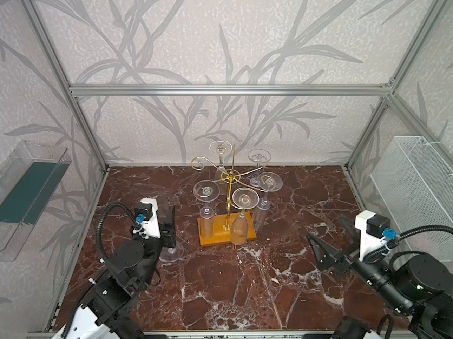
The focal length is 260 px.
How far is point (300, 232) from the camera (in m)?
1.006
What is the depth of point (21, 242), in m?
0.612
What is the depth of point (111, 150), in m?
1.212
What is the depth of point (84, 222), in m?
1.087
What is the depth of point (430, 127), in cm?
82.5
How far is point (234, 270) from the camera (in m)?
0.908
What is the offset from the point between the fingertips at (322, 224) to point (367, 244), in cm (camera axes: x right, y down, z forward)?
4.2, 2.3, -10.2
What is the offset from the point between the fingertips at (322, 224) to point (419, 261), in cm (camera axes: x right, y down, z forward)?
8.6, 3.5, -16.8
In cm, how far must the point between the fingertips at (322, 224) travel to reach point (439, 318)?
24.1
